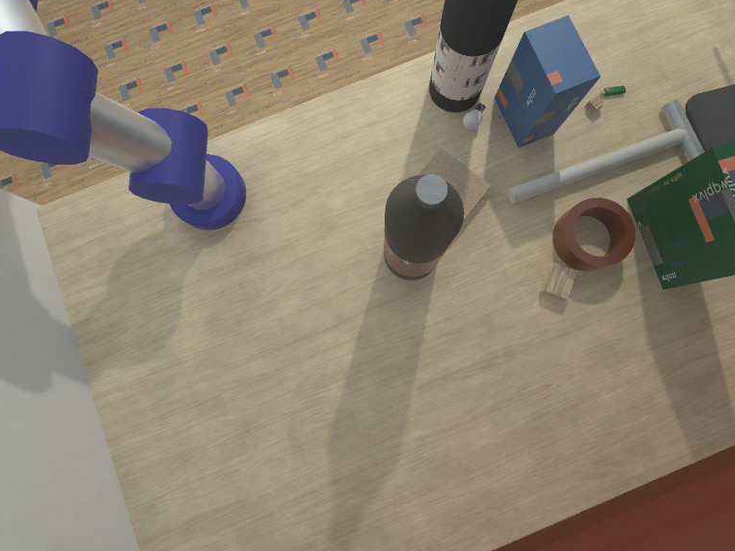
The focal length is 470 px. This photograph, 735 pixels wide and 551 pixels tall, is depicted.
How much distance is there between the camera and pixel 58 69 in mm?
459

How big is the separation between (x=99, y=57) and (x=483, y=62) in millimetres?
1455

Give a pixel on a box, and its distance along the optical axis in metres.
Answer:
[545, 81], 0.624 metres

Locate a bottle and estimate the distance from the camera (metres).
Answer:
[420, 225], 0.489 metres

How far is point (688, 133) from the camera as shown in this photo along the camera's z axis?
74.7 centimetres

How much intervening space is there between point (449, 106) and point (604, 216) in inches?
11.85

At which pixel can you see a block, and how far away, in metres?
[558, 281], 0.723 metres

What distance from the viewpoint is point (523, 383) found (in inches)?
28.44

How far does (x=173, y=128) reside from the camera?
592 mm

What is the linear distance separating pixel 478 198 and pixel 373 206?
167 millimetres

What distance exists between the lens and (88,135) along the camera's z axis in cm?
49.2

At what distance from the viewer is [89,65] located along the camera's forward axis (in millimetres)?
488

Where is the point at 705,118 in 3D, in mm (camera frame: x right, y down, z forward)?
(550, -255, 767)

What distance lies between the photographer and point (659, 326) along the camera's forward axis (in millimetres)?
729

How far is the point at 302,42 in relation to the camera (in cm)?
155.7

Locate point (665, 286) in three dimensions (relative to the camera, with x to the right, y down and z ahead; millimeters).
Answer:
(459, 17, 728)

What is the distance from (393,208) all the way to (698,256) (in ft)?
1.447

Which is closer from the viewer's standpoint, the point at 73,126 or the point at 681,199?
the point at 73,126

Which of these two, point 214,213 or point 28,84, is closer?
point 28,84
